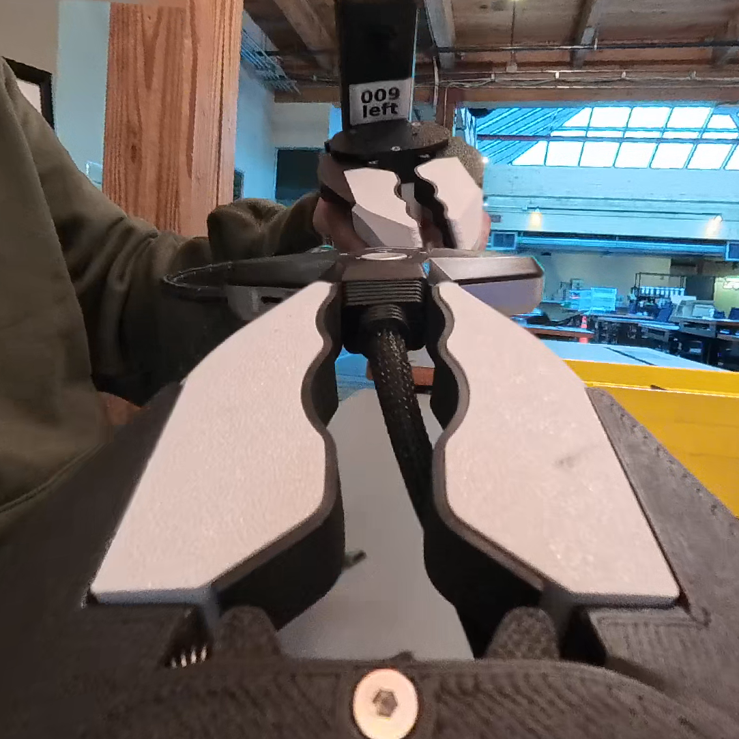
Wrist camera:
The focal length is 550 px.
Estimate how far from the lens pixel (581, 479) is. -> roughly 7.8 cm
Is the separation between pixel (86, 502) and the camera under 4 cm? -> no
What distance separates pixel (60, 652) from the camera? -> roughly 6.1 cm
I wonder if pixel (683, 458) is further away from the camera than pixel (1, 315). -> yes
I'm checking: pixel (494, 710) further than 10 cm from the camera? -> no
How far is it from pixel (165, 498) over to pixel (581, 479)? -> roughly 5.7 cm
